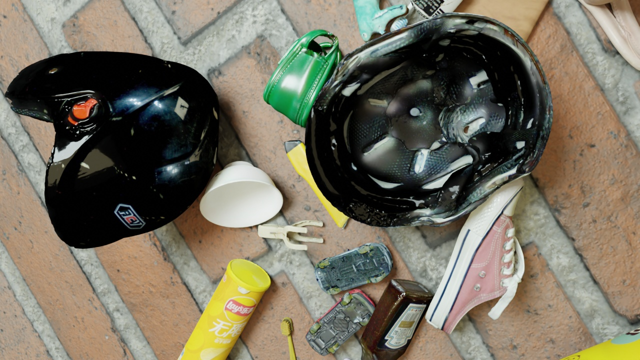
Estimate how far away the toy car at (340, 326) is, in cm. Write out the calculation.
Edge pixels: (312, 348), (368, 296)
Real span parallel to the image plane ≈ 11.3 cm
Span in the image = √((368 − 312)² + (348 − 296)²) = 76 px
Focal length ≈ 460 px
Distance from the camera = focal length × real span / span in the image = 460 × 11.3 / 76 = 68.4 cm
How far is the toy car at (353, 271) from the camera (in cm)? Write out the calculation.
Edge pixels: (317, 281), (391, 256)
Real span parallel to the image plane ≈ 11.5 cm
Span in the image = √((391 − 317)² + (281 − 256)²) = 78 px
Distance from the camera = focal length × real span / span in the image = 460 × 11.5 / 78 = 67.8 cm
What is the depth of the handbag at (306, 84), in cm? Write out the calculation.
Edge pixels: (325, 30), (281, 113)
Real span parallel to the image plane ≈ 12.5 cm
Span in the image = √((325 − 281)² + (113 − 30)²) = 94 px
Distance from the camera = focal length × real span / span in the image = 460 × 12.5 / 94 = 61.2 cm
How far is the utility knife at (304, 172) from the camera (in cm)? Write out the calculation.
Edge pixels: (289, 140), (342, 228)
Real span parallel to the image plane ≈ 15.2 cm
Span in the image = √((342 − 289)² + (228 − 140)²) = 103 px
Distance from the camera = focal length × real span / span in the image = 460 × 15.2 / 103 = 67.9 cm
